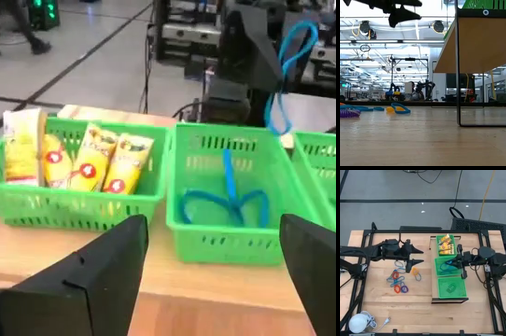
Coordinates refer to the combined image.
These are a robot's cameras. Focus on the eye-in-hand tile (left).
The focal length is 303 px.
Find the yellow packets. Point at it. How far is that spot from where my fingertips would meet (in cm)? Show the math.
Where the fingertips would meet: at (214, 223), depth: about 11.0 cm
Yellow packets: at (87, 160), depth: about 26.6 cm
Forward = object depth - fingertip depth = 26.6 - 11.0 = 15.6 cm
Right of the fingertips: about -9.7 cm
Down from the fingertips: about -2.9 cm
Total distance = sqrt(forward^2 + right^2 + down^2) = sqrt(15.6^2 + (-9.7)^2 + (-2.9)^2) = 18.6 cm
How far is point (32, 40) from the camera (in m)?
3.535
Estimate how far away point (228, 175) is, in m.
0.329
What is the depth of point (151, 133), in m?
0.308
